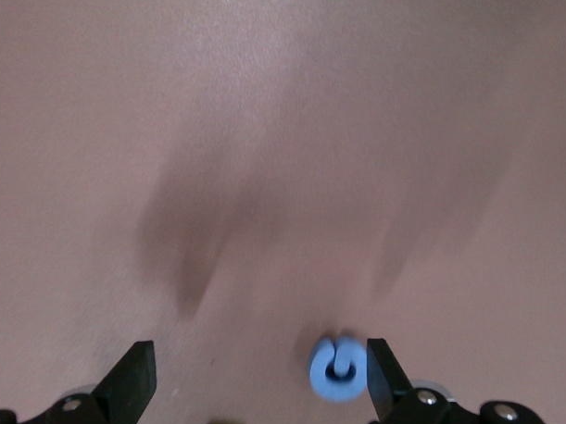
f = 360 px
> Give me the range from the camera to the spot at 352,170. Measure in mm. Answer in JSON.
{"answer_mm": 170}
> What's the range from the camera to the spot at 232,301, in mm? Answer in JSON.
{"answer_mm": 175}
> Measure the straight-line distance from the spot at 352,170 to the round blue letter near 337,368. Measure in mm. Answer in JSON.
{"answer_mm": 99}
> Find the depth of the round blue letter near 337,368. Measure in mm. Answer in JSON.
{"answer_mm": 179}
> Where along the depth axis is the spot at 414,81, counting from the camera, in mm? Answer in JSON.
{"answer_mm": 166}
> depth of the spot at 414,52
Measure in mm. Answer in JSON.
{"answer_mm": 164}
> Camera-to-spot at 435,155 range, in mm? Answer in JSON.
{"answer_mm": 172}
